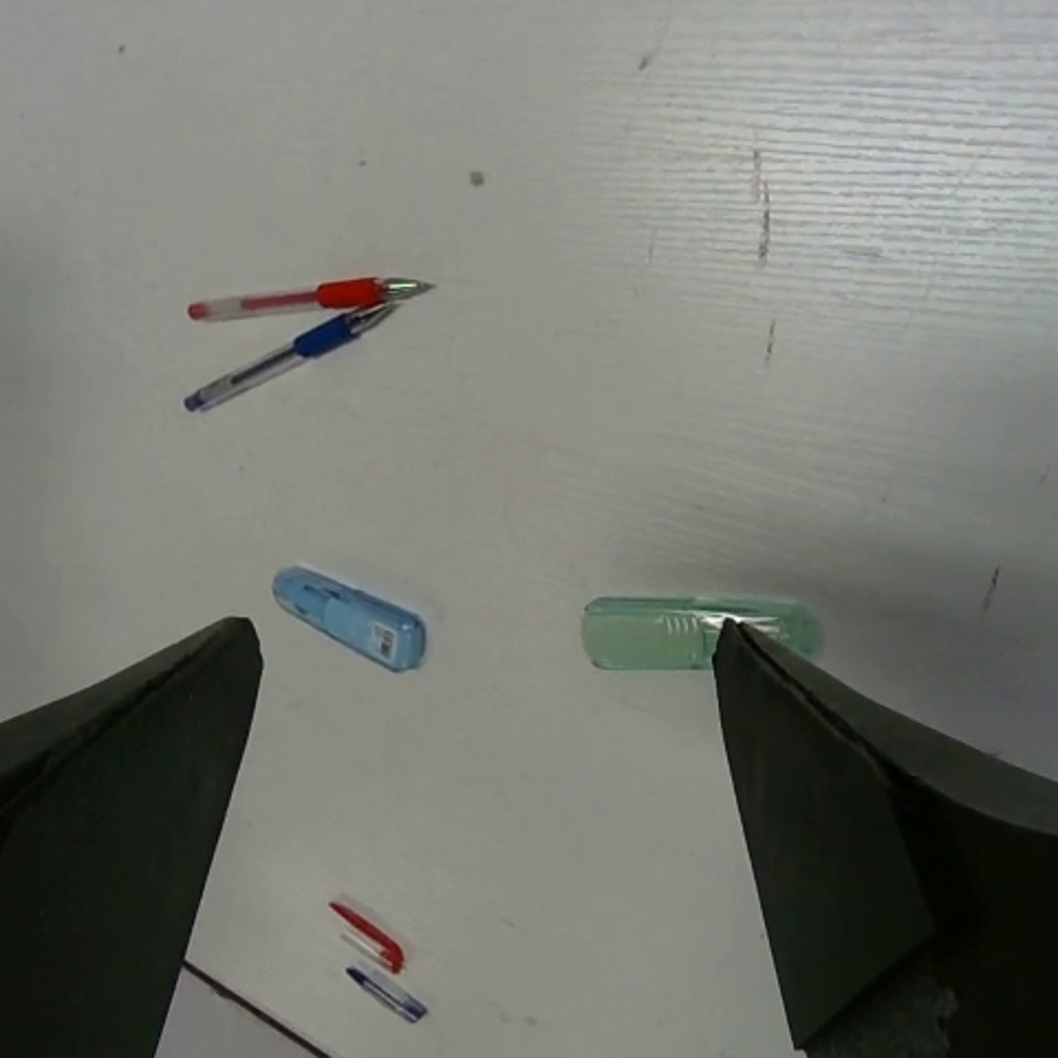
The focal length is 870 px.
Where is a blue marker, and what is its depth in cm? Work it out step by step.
Location: (362, 622)
Opposite edges: (337, 640), (361, 591)
Span in the image = sqrt((361 - 337)^2 + (640 - 591)^2) = 55 px
True span ≈ 2.6 cm
Distance = focal length * true span / span in the image = 870 * 2.6 / 55 = 41.1 cm
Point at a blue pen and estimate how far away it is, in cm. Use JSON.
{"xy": [342, 329], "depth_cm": 36.5}
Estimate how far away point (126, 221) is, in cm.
42.3
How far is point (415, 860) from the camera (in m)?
0.427
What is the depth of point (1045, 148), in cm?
23.3
